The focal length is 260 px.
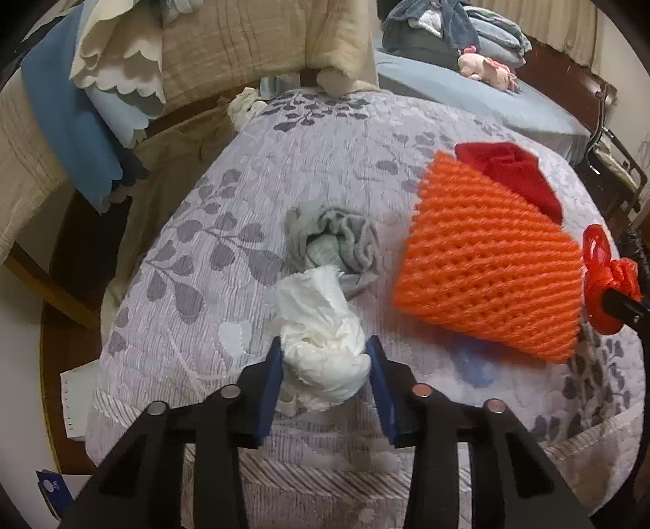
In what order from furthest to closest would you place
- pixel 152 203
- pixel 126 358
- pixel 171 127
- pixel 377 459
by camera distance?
pixel 171 127 → pixel 152 203 → pixel 126 358 → pixel 377 459

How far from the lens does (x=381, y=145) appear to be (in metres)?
0.256

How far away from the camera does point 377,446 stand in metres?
0.105

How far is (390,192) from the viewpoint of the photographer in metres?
0.210

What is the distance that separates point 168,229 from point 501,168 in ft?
0.872

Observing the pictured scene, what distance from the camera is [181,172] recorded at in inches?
41.37

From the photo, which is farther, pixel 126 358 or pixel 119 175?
pixel 119 175

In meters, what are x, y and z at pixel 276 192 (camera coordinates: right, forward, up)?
(-0.041, 0.207, 0.061)

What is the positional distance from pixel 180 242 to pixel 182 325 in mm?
71

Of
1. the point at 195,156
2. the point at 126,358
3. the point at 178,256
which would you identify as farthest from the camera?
the point at 195,156

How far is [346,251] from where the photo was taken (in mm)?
131

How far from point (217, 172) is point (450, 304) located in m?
0.234

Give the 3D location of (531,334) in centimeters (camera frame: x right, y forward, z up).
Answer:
(11.8, 10.5, -3.8)

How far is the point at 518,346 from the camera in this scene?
10.9cm

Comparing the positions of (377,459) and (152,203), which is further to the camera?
(152,203)

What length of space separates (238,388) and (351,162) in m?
0.219

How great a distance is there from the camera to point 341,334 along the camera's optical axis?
107mm

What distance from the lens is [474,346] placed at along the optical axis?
5.27 inches

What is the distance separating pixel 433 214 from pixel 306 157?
0.519 ft

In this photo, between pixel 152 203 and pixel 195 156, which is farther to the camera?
pixel 195 156

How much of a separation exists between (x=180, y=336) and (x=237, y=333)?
0.040m

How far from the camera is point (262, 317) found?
0.147 metres

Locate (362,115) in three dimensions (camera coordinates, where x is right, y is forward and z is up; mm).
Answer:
(50, 302, 204)
